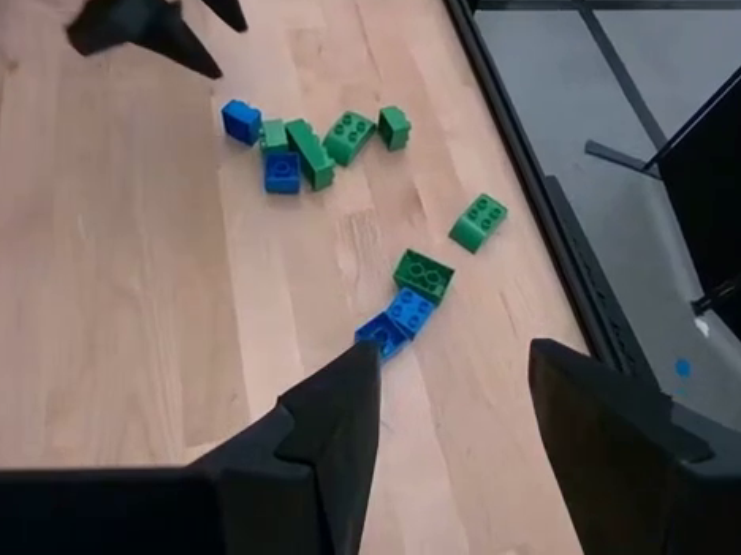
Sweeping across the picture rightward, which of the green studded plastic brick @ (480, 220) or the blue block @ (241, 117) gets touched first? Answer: the blue block
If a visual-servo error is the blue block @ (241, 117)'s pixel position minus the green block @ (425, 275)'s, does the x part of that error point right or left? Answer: left
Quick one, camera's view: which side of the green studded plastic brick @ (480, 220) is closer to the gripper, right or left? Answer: left
